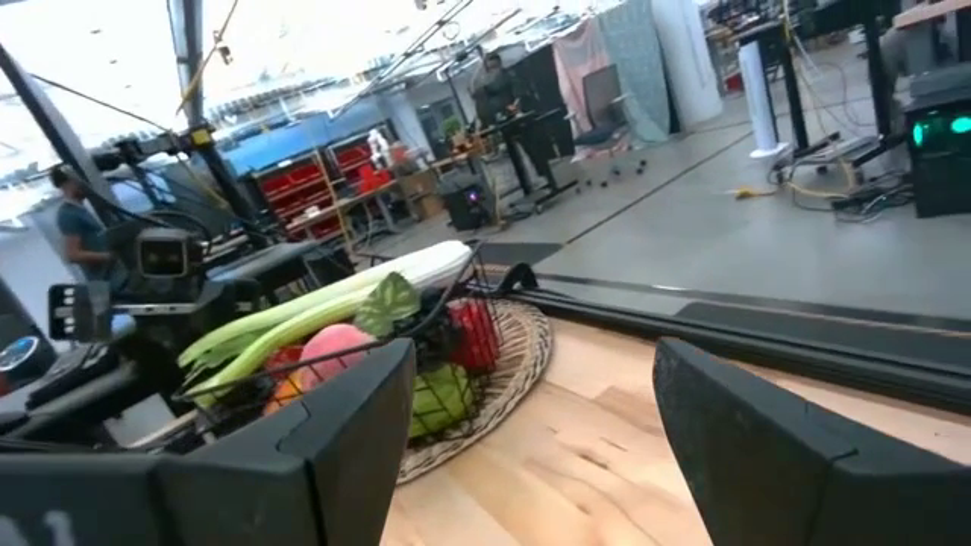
Prompt: In 3D, how far are the fingertips from the basket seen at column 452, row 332?
A. 21 inches B. 13 inches
Response: B

